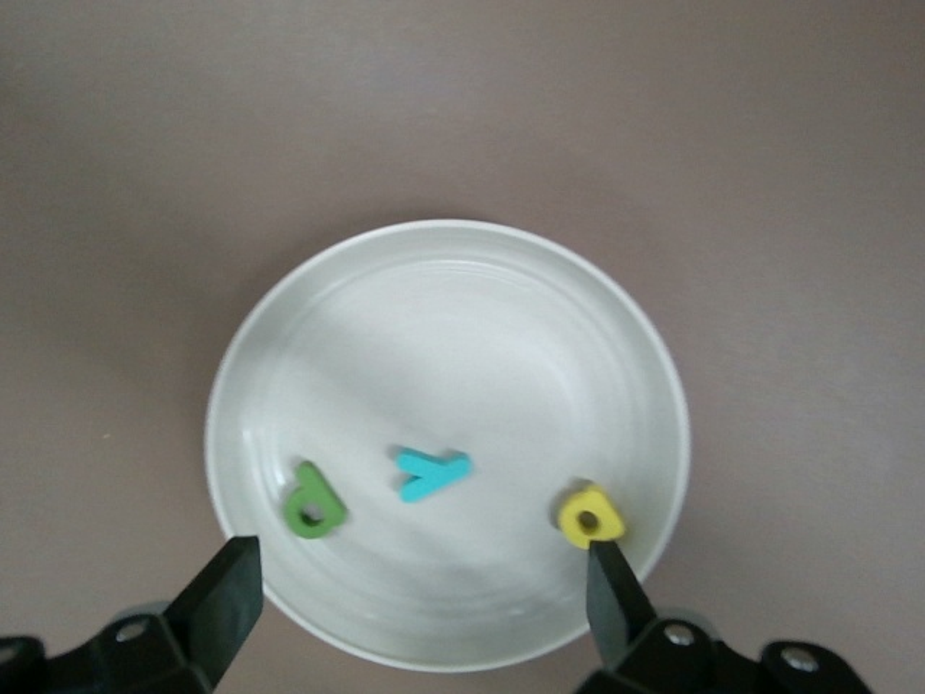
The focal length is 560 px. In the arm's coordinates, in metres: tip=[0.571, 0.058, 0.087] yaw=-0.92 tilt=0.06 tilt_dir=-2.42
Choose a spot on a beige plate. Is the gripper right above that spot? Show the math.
Beige plate: pixel (435, 289)
Spot straight below the gripper: (439, 447)
Offset right in the image ≈ 0.000 m
Offset up in the image ≈ 0.071 m
Image right, in the arm's axes = (cos(yaw), sin(yaw)) = (cos(-0.92), sin(-0.92)) = (0.606, -0.796)
Image up, in the arm's axes = (-sin(yaw), cos(yaw)) = (0.796, 0.606)
Move = offset right × image right + offset up × image up = 0.000 × (0.606, -0.796) + 0.071 × (0.796, 0.606) = (0.057, 0.043) m
New position = tip + move = (0.571, 0.058) + (0.057, 0.043) = (0.628, 0.101) m
Distance to move = √(0.057² + 0.043²) = 0.071 m
Lined up (within 0.02 m)? 0.071 ≥ 0.02, so no
